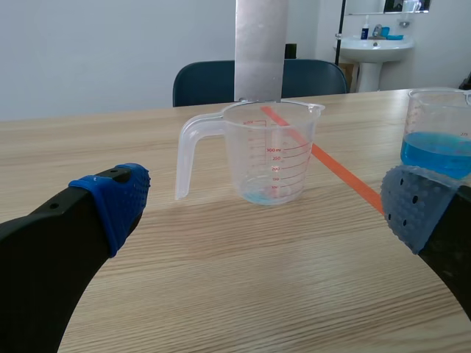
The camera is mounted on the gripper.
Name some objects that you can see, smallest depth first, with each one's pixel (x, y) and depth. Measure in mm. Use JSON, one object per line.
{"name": "clear plastic measuring cup", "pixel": [268, 145], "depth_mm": 250}
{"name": "clear plastic measuring cup", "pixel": [437, 134], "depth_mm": 309}
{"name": "orange tape strip", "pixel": [366, 193], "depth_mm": 312}
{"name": "dark blue chair", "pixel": [210, 81], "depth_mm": 719}
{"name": "white pedestal sink", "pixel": [371, 54], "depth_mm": 1698}
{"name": "soap bottle", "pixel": [365, 29], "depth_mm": 1770}
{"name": "silver faucet", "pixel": [377, 30], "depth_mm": 1789}

